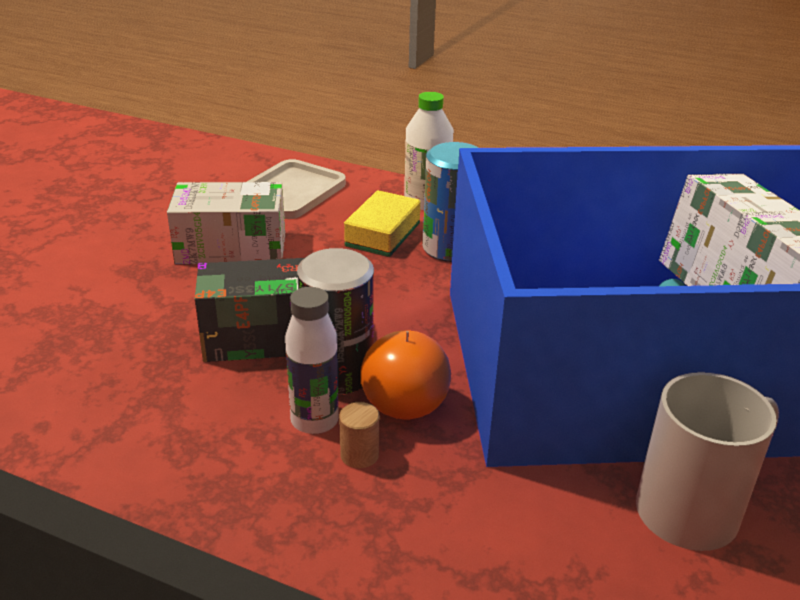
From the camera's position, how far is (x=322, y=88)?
330.0cm

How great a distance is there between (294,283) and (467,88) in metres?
2.68

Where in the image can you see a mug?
(698, 469)

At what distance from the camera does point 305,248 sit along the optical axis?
1.00 metres

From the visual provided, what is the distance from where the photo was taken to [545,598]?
0.61 metres

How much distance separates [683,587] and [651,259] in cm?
38.9

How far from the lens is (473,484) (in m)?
0.70

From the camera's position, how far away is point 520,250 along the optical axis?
89.3 centimetres

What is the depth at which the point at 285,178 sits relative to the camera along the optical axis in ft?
3.77

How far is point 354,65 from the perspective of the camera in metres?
3.53

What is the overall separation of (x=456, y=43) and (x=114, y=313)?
125.16 inches

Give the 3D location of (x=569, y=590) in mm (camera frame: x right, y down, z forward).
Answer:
(121, 207, 614)

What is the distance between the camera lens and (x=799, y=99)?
3313 mm

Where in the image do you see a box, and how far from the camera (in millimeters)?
[226, 222], 941 millimeters

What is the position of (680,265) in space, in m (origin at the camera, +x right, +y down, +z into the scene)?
(0.274, -0.034, 0.839)

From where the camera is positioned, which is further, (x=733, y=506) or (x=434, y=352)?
(x=434, y=352)

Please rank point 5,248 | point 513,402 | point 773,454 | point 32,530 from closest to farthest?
point 32,530 < point 513,402 < point 773,454 < point 5,248

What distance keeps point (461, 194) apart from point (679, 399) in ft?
0.95

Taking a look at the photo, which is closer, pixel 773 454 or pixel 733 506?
pixel 733 506
